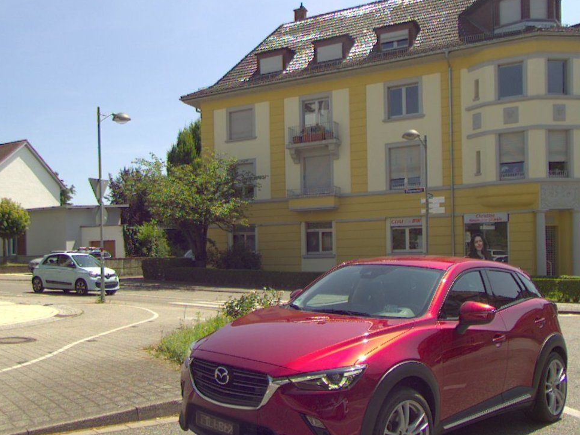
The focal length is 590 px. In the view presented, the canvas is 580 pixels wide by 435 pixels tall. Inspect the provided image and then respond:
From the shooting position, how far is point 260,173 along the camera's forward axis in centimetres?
3367

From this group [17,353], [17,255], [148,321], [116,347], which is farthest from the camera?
[17,255]

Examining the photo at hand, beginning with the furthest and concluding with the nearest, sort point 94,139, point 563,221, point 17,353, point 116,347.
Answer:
point 563,221
point 94,139
point 116,347
point 17,353

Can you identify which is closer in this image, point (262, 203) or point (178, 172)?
point (178, 172)

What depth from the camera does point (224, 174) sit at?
30139 mm

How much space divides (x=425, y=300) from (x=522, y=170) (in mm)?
22926

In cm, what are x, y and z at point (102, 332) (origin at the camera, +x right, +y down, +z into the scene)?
(-319, 189, 961)

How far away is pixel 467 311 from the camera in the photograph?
5.12m

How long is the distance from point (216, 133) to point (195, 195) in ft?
27.0

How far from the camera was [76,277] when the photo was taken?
67.9 ft

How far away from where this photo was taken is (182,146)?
46.0 metres

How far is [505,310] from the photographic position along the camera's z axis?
480 cm

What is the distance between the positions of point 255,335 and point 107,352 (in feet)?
13.4

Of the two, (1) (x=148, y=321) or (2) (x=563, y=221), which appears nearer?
(1) (x=148, y=321)

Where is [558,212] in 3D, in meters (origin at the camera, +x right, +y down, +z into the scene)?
(11.99, -0.15, 28.66)

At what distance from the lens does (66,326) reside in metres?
10.2

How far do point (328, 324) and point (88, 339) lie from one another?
5.76m

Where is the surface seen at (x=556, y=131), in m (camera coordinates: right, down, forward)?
(11.72, -3.62, 28.42)

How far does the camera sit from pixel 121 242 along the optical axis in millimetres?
40489

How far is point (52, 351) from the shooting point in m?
7.82

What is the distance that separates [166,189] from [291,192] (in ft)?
24.6

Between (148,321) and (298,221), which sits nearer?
(148,321)

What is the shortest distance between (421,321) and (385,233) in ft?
87.4
